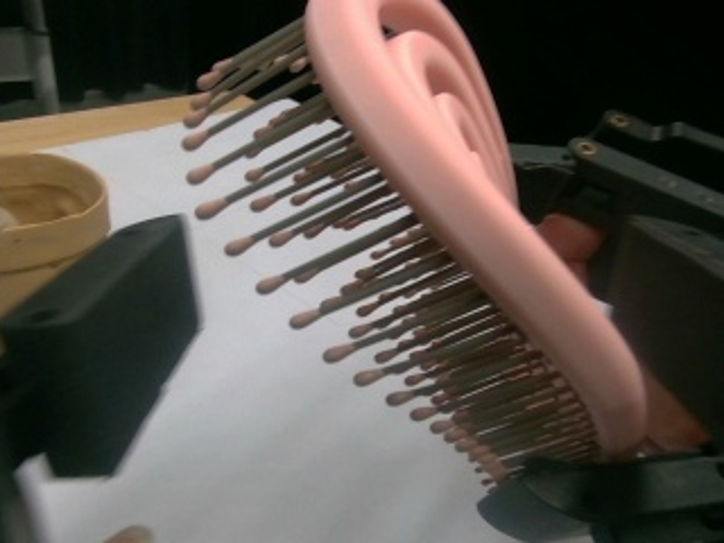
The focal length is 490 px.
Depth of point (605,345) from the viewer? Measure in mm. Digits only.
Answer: 66
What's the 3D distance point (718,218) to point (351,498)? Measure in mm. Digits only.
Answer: 181
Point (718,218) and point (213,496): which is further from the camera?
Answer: point (213,496)
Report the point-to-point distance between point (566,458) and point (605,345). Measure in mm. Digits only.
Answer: 29
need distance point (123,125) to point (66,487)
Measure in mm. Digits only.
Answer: 394
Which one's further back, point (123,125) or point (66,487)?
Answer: point (123,125)
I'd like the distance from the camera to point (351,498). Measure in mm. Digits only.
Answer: 221
